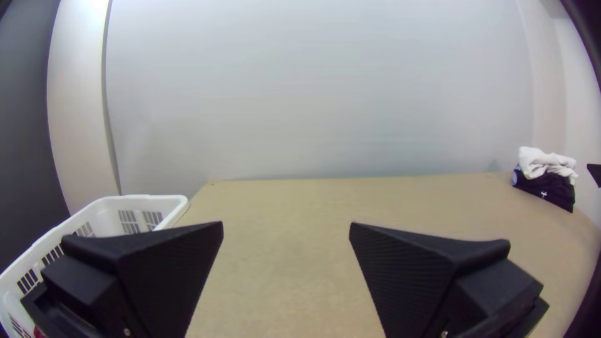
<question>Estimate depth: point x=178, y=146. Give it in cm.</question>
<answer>Approximately 56.8 cm.</answer>
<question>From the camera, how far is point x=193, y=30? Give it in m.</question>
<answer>0.454 m.</answer>
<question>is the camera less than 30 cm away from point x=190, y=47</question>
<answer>no</answer>
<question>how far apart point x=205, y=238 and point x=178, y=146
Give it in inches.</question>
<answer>I get 22.3 in.</answer>
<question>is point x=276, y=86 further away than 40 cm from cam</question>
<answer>yes</answer>
